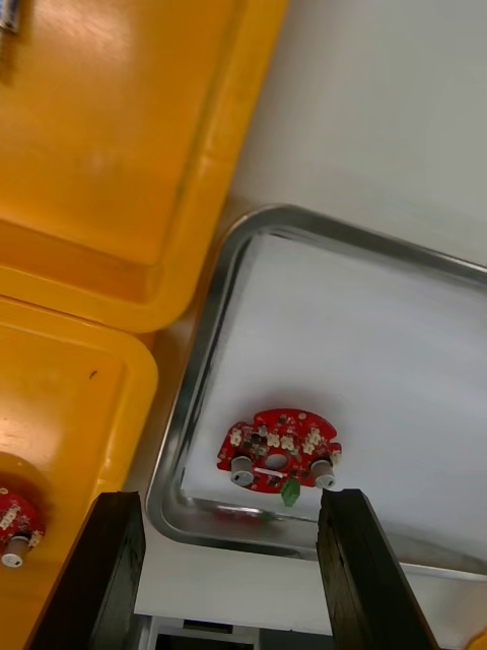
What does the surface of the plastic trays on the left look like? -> Smooth and slightly shiny
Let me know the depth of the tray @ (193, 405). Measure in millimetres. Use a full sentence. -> The camera depth at the tray @ (193, 405) is 275 millimetres.
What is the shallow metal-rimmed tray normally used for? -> It is normally used for holding or carrying items.
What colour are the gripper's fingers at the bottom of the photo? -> The gripper's fingers are black.
